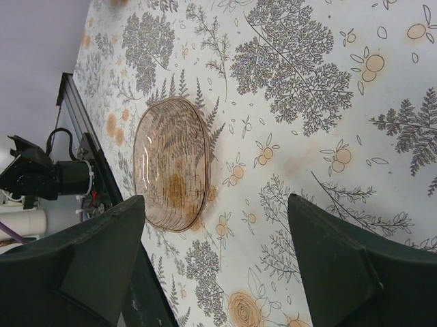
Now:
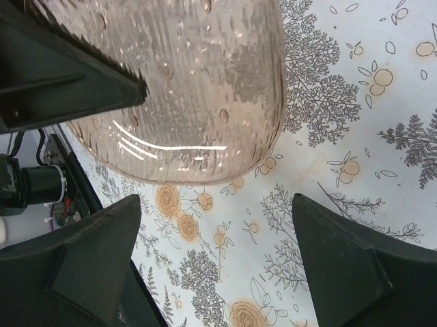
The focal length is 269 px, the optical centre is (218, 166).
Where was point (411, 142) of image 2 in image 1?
[402, 128]
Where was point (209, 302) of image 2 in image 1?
[210, 292]
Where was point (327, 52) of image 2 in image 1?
[321, 41]
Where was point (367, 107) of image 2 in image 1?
[359, 94]
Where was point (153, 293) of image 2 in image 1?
[162, 283]
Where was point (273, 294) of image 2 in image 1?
[268, 285]
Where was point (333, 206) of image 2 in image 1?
[326, 196]
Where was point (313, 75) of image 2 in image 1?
[308, 65]
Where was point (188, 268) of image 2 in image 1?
[192, 258]
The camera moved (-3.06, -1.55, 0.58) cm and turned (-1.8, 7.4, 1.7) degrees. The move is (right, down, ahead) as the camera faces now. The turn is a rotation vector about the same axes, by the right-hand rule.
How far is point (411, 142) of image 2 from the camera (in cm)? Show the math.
Same point in image 1: (402, 128)
Lens distortion: small
Corrected for the turn = (402, 128) rotated by (1.8, -7.4, -1.7) degrees = (354, 118)
Shift in x = 354 − 411 = -57 px
Pixels from centre = 354 − 218 = 136 px
Depth = (focal length × move right − pixels from centre × move ahead) / shift = (269 × (-3.06) − 136 × 0.58) / (-57) = (-823.14 − 78.88) / (-57) = -902.02 / (-57) = 15.8 cm
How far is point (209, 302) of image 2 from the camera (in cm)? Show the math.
Same point in image 1: (210, 292)
Lens distortion: small
Corrected for the turn = (210, 292) rotated by (1.8, -7.4, -1.7) degrees = (179, 284)
Shift in x = 179 − 209 = -30 px
Pixels from centre = 179 − 218 = -39 px
Depth = (focal length × move right − pixels from centre × move ahead) / shift = (269 × (-3.06) − (-39) × 0.58) / (-30) = (-823.14 − (-22.62)) / (-30) = -800.52 / (-30) = 26.7 cm
